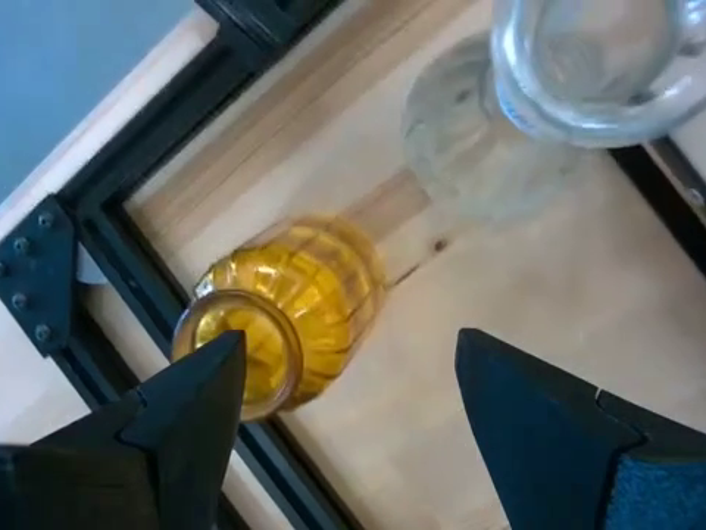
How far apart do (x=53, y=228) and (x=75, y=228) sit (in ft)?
0.035

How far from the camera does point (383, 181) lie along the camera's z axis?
21.9cm

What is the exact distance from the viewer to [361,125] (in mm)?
217

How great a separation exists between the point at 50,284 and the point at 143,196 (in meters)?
0.063

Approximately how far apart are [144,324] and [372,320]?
110mm

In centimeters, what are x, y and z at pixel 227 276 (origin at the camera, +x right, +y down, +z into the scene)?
(-3.8, 0.3, 14.2)

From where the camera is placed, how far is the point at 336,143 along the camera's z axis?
219 millimetres

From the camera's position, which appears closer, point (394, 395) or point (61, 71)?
point (394, 395)

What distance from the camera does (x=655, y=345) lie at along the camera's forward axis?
0.214 metres

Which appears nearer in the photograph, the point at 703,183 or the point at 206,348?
the point at 206,348

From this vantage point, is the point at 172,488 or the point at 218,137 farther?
the point at 218,137

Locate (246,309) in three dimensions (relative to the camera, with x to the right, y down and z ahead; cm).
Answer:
(-2.9, 1.2, 12.9)

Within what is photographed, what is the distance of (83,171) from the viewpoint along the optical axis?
0.219 metres

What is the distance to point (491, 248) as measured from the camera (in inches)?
8.52

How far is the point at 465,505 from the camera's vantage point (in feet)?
0.773

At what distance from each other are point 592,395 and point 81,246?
225 mm

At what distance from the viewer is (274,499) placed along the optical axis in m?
0.228

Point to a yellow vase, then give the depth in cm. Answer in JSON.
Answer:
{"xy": [281, 317], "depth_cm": 12.9}
